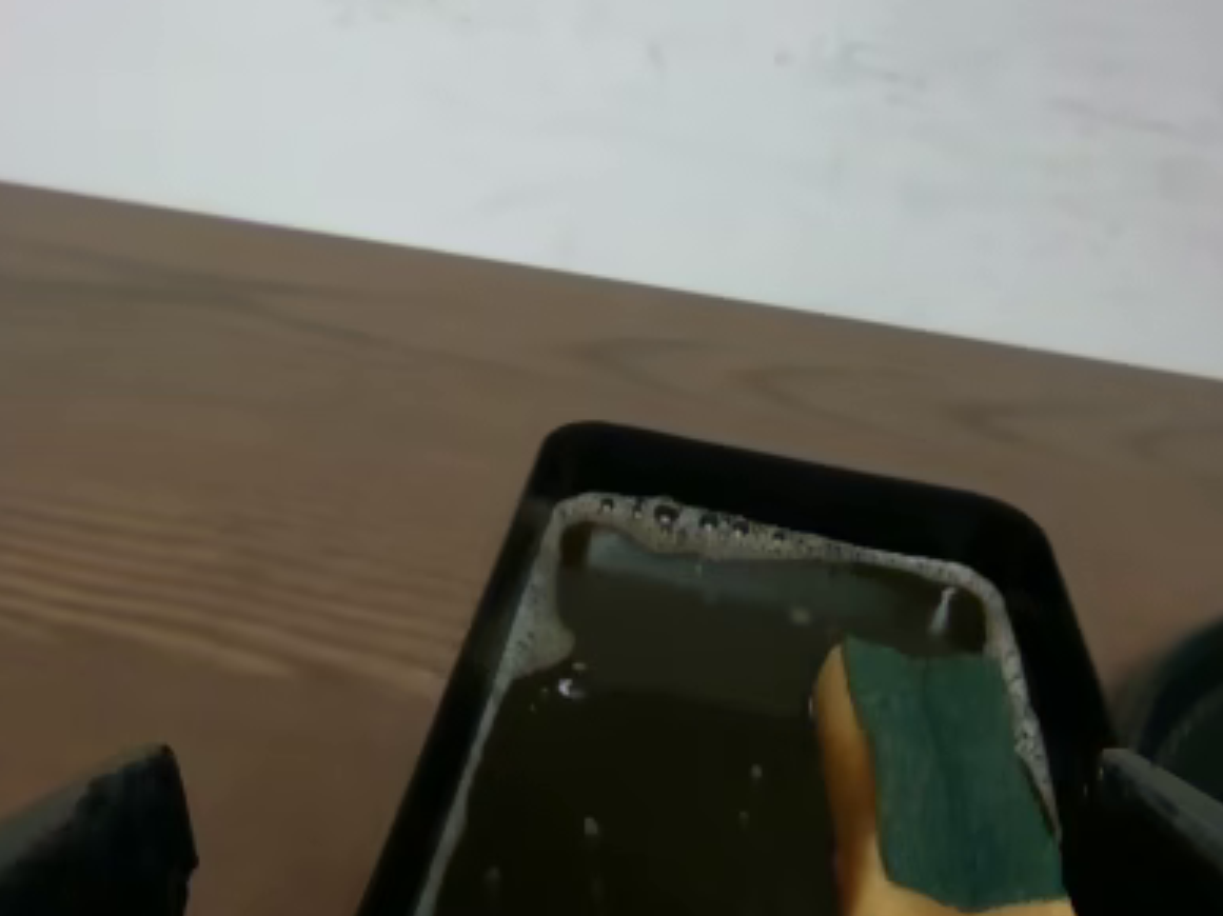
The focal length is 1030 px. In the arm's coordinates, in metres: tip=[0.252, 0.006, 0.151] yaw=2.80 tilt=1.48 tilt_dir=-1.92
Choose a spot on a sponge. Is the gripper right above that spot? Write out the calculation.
Sponge: at (943, 832)
Where the gripper would land: below the image
Gap right in the image ≈ 0.102 m
Gap up in the image ≈ 0.111 m
Image right, in the arm's axes = (cos(yaw), sin(yaw)) = (cos(2.80), sin(2.80)) = (-0.942, 0.335)
Image up, in the arm's axes = (-sin(yaw), cos(yaw)) = (-0.335, -0.942)
Move = gap right * image right + gap up * image up = 0.102 * (-0.942, 0.335) + 0.111 * (-0.335, -0.942) = (-0.133, -0.070) m
Goal = tip + move = (0.252, 0.006) + (-0.133, -0.070) = (0.119, -0.064) m
Length of the move = sqrt((-0.133)^2 + (-0.070)^2) = 0.150 m
Lined up (within 0.02 m)? 0.150 >= 0.02, so no
